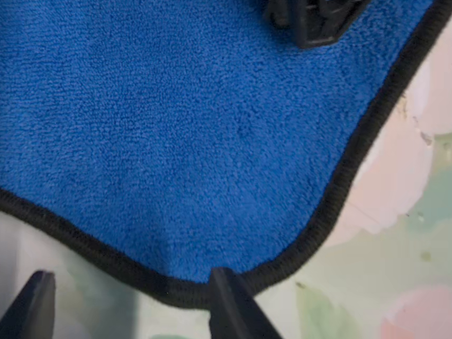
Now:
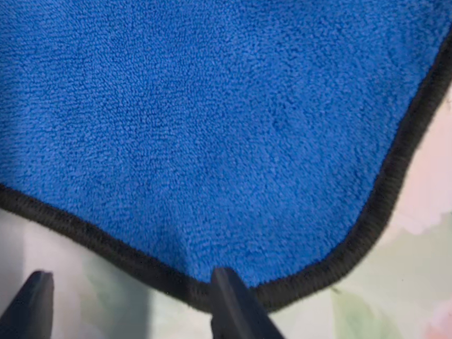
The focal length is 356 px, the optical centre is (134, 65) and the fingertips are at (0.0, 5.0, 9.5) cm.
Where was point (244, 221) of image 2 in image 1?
[206, 221]
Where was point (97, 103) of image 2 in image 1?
[74, 105]
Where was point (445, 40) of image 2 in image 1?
[393, 65]
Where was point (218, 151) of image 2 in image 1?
[186, 154]
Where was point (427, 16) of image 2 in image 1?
[378, 41]
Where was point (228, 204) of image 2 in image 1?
[193, 204]
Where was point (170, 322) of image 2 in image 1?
[144, 314]
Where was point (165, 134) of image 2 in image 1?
[137, 137]
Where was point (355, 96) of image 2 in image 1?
[312, 109]
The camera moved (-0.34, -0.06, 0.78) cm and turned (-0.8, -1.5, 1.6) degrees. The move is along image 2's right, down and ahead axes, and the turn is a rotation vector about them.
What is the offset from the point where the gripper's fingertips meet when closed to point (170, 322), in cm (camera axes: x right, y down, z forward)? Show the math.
In image 1: (144, 314)
Lens distortion: small
Corrected for the turn = (144, 314) rotated by (0.8, 1.5, -1.6) degrees = (160, 306)
Parallax in y = 306 - 322 = -16 px
Pixels from centre = 306 - 65 = 241 px
Depth = (focal length × move down - pixels from centre × move ahead) / parallax = (356 × (-0.06) - 241 × 0.78) / (-16) = (-21.36 - 187.98) / (-16) = -209.34 / (-16) = 13.1 cm
Right of the camera ≈ 1.4 cm
Down from the camera ≈ 8.8 cm
From the fingertips = (right, down, depth) - fingertips = (1.4, 8.8, 13.1) - (0.0, 5.0, 9.5) = (1.4, 3.8, 3.6) cm
Between the fingers? no
